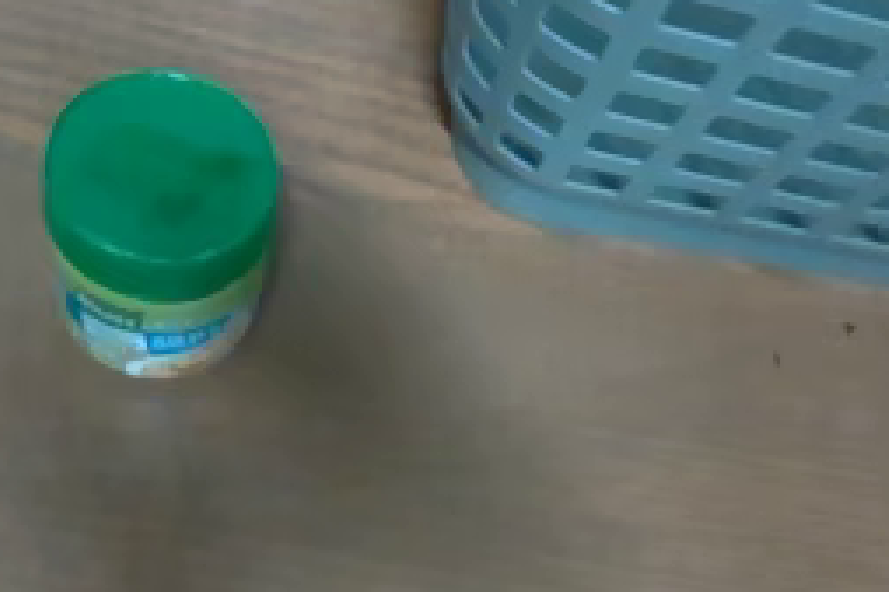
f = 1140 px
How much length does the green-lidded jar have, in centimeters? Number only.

9.5

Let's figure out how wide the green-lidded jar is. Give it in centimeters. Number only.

6.2

